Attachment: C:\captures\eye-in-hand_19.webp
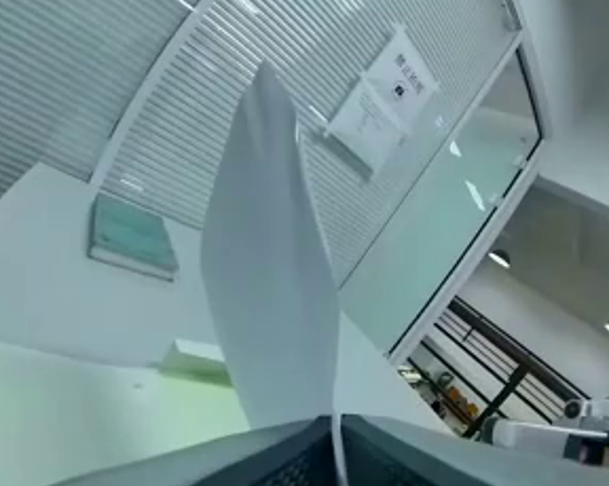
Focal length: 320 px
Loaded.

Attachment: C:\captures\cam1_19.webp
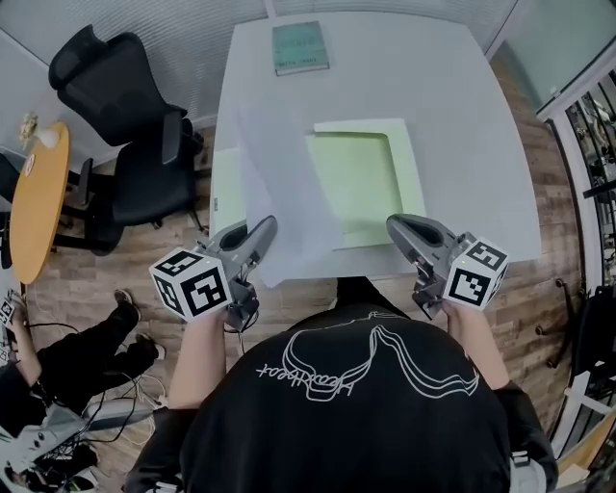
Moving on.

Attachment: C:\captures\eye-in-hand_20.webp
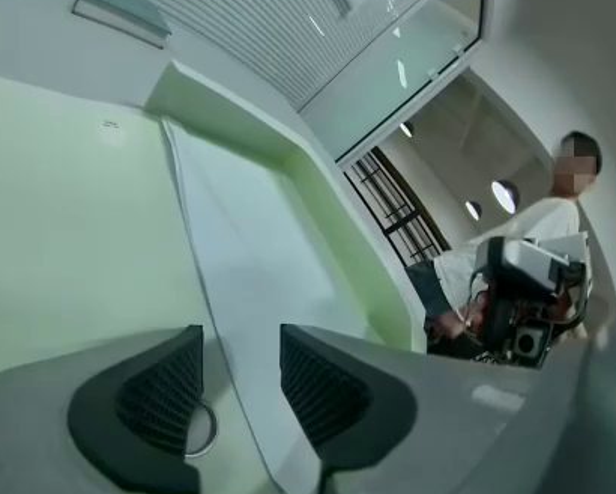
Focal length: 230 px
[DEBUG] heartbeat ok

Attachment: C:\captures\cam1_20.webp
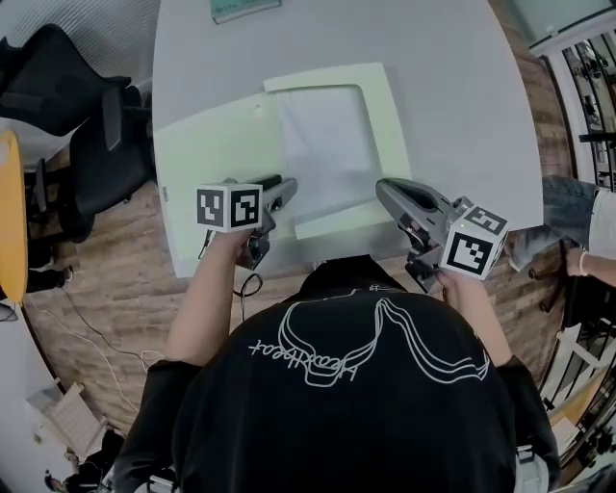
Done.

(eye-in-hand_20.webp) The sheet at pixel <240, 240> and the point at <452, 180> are 605.8 cm apart.
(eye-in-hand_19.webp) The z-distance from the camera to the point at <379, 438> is 8.3 cm.
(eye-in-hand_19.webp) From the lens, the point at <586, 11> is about 140.0 cm away.
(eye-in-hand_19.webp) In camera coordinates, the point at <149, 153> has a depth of 84.2 cm.
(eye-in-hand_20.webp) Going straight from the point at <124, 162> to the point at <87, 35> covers 24.3 cm.
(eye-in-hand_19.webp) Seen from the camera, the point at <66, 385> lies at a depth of 28.7 cm.
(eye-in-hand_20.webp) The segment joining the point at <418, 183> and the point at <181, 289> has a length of 618.3 cm.
